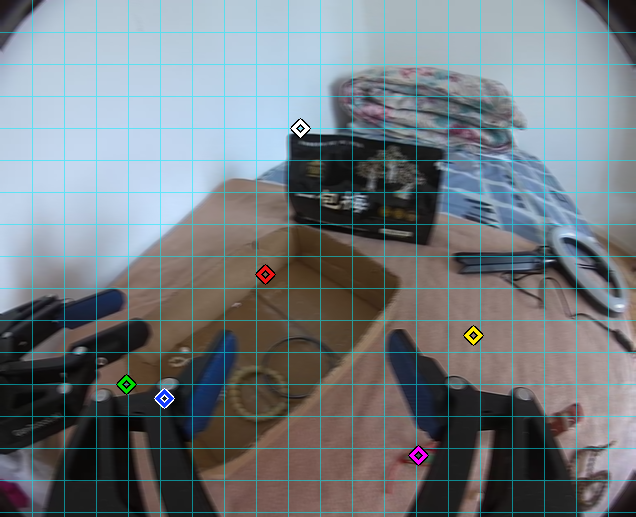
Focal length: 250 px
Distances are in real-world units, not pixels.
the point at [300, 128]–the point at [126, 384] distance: 83.5 cm
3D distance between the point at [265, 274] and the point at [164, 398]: 26.5 cm
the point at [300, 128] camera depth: 77.7 cm
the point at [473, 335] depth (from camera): 24.4 cm
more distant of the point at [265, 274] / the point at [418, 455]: the point at [265, 274]
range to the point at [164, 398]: 6.1 cm
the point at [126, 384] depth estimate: 21.3 cm
